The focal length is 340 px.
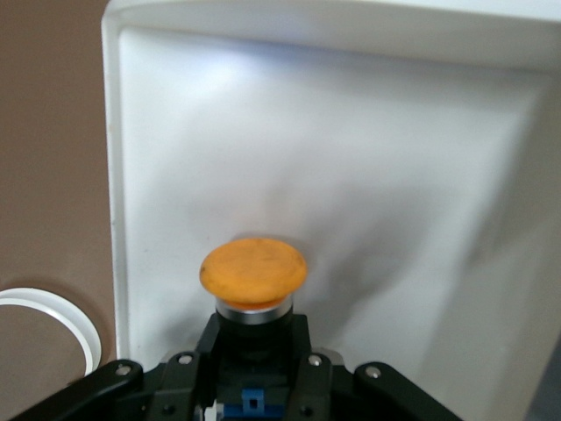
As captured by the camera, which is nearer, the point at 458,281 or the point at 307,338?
the point at 307,338

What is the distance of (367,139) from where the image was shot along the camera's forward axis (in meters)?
0.146

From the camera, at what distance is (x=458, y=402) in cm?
19.3

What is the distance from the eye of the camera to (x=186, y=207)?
15.4 cm

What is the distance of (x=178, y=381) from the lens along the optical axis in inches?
4.11

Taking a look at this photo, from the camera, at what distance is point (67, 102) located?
340mm

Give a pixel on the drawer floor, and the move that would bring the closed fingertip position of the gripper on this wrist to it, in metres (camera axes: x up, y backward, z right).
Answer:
[368, 174], offset (0.076, 0.013, 0.049)

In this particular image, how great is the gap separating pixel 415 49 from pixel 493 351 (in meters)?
0.159

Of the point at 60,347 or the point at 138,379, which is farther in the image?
the point at 60,347

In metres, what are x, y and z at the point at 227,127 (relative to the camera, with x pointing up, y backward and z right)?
(0.036, -0.144, -0.023)

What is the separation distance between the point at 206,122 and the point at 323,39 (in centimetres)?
5.7

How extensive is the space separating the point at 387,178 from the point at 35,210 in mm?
393

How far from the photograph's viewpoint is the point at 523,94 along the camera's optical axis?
14.0 cm

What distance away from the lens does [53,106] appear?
0.342 meters

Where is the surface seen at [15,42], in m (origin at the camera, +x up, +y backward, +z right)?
(0.163, -0.324, -0.257)

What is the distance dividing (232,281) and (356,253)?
67mm

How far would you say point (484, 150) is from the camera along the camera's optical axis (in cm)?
14.7
